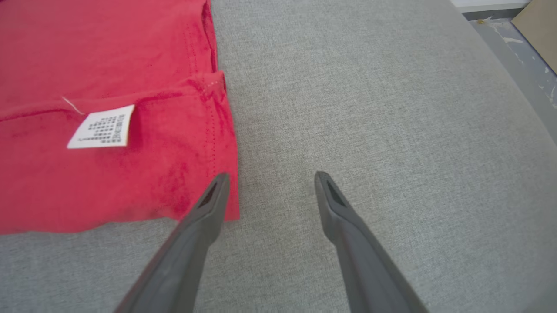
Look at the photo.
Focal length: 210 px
In this image, the depth of the red garment @ column 109, row 48 is roughly 15.4 centimetres.
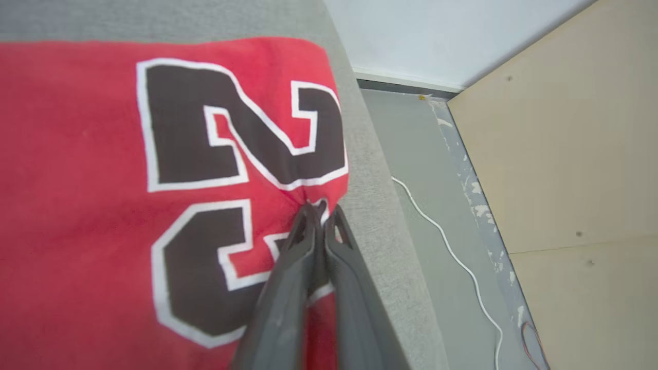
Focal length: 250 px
In this image, the depth of pixel column 68, row 33 is roughly 10.9 centimetres.
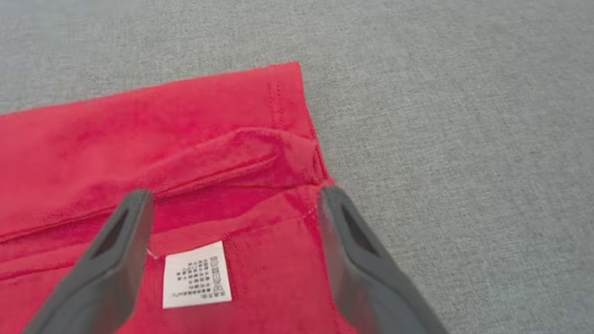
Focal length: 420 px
In this image, the depth of the small white label @ column 197, row 276 is roughly 16.8 centimetres.
